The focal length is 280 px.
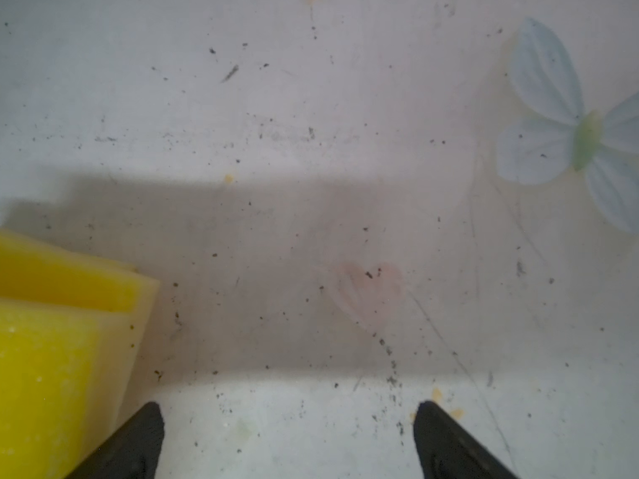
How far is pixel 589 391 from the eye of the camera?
15.6cm

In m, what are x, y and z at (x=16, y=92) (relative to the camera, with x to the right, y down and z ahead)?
(-0.149, -0.068, 0.127)

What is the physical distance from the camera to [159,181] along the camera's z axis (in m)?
0.13

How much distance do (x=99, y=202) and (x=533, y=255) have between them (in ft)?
0.73

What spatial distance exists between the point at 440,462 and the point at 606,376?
0.14m

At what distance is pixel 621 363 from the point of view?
161mm

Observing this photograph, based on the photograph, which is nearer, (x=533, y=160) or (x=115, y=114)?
(x=115, y=114)

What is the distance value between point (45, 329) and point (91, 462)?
0.03m

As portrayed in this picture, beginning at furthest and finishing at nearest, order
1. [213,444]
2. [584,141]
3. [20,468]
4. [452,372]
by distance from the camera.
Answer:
[584,141] > [452,372] > [213,444] > [20,468]

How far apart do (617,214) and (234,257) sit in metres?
0.20

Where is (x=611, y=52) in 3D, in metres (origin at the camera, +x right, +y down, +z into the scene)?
(0.156, -0.094, 0.178)

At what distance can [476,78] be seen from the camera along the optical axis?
165mm

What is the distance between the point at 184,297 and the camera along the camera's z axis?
0.13 m

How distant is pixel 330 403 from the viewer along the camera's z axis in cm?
13.5

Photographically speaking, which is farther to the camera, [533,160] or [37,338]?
[533,160]

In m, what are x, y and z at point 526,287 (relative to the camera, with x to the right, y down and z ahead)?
(0.105, 0.024, 0.157)

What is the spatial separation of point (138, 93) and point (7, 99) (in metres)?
0.06

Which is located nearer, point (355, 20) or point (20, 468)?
point (20, 468)

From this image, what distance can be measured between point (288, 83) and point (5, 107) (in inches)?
5.50

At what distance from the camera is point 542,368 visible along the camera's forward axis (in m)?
0.15

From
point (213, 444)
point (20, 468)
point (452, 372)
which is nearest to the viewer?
point (20, 468)

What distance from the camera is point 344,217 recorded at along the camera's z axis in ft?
0.48

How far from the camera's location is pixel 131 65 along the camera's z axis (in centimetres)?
13.7
